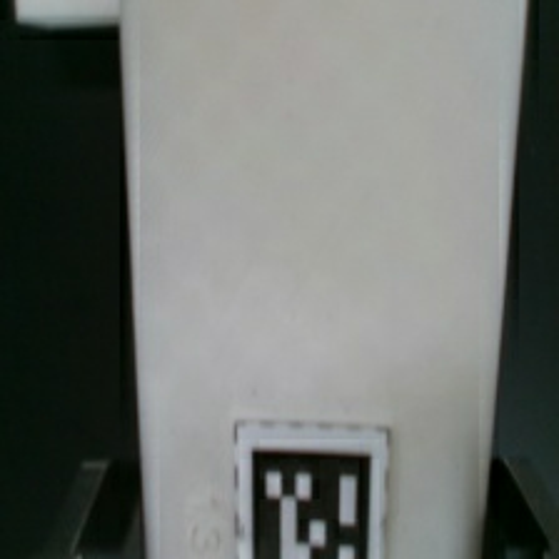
Is the point at (38, 26) or is the point at (33, 472) the farther one from the camera?
[A] the point at (38, 26)
[B] the point at (33, 472)
[B] the point at (33, 472)
Report the depth value at the point at (116, 68).
[A] 12.3 cm
[B] 21.8 cm
[B] 21.8 cm
Along the viewing direction, how far away is the point at (43, 225)?
[A] 23.0 cm
[B] 41.6 cm
[C] 12.8 cm
[A] 23.0 cm
What depth does the camera see the point at (56, 313) at?
[A] 197.3 cm
[B] 97.6 cm
[C] 23.9 cm
[D] 48.3 cm
[C] 23.9 cm
Depth reading at the point at (23, 116)?
[A] 11.3 cm
[B] 22.0 cm
[C] 43.1 cm
[B] 22.0 cm
